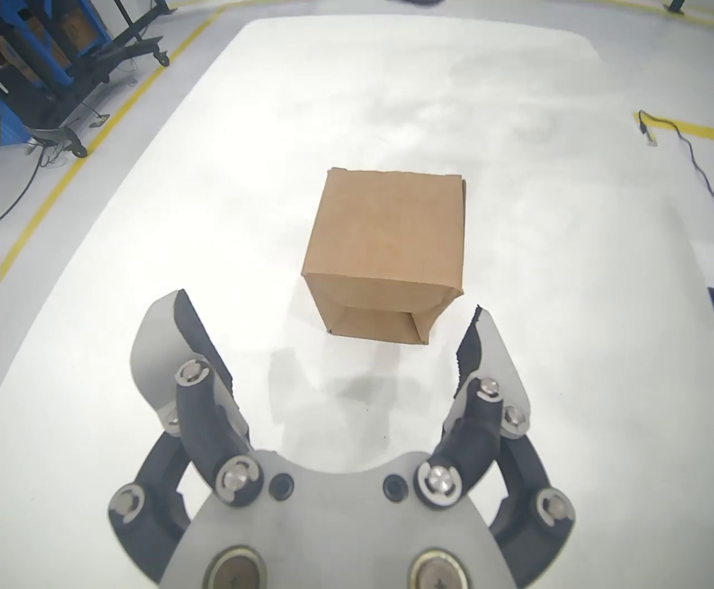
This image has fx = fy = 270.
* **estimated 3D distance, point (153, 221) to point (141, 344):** 24.3 centimetres
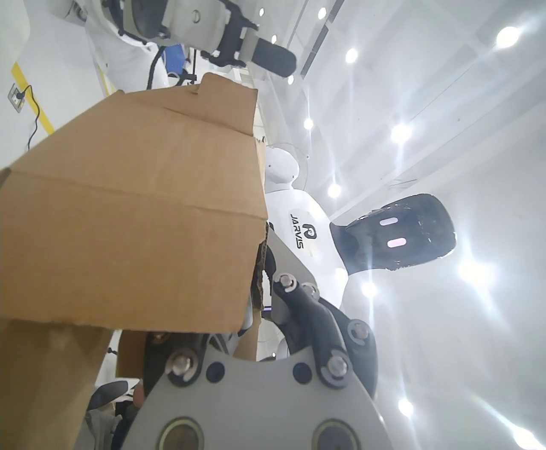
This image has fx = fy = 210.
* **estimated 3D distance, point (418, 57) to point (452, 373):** 558.0 centimetres
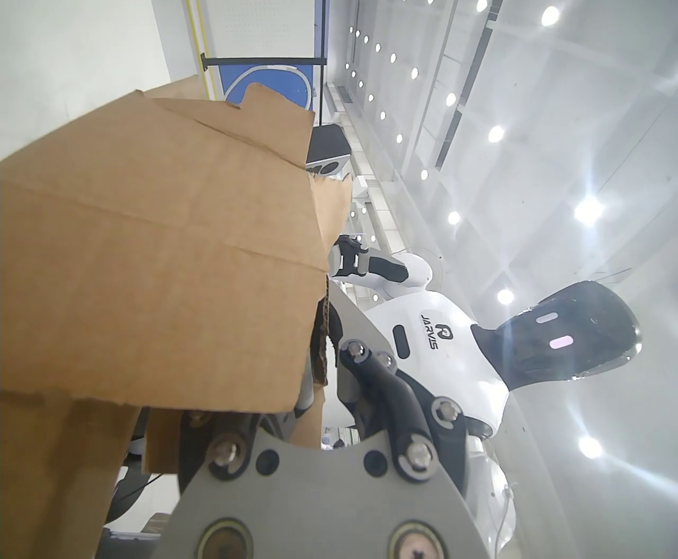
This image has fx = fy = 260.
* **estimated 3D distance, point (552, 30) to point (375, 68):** 419.6 centimetres
